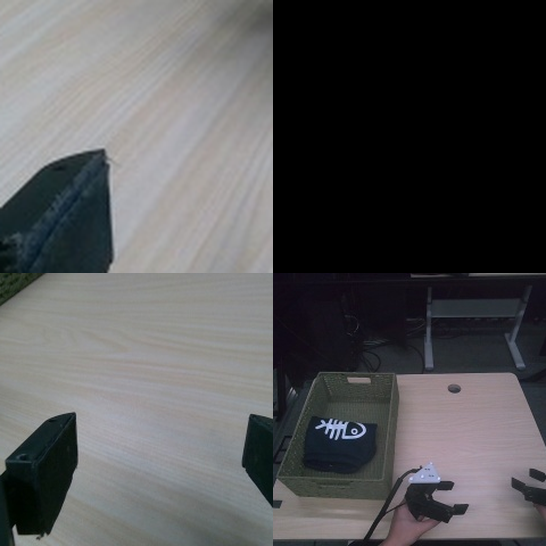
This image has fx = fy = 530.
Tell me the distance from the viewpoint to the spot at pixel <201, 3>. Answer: Approximately 29.4 centimeters.
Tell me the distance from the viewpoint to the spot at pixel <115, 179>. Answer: Approximately 19.6 centimeters.
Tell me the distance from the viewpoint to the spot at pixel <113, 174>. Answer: Approximately 19.7 centimeters.
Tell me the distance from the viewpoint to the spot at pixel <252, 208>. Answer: Approximately 20.0 centimeters.
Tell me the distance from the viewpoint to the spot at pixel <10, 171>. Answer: Approximately 18.9 centimeters.
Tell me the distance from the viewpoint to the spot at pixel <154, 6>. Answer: Approximately 28.1 centimeters.
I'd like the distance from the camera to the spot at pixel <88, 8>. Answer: Its depth is about 26.5 centimeters.
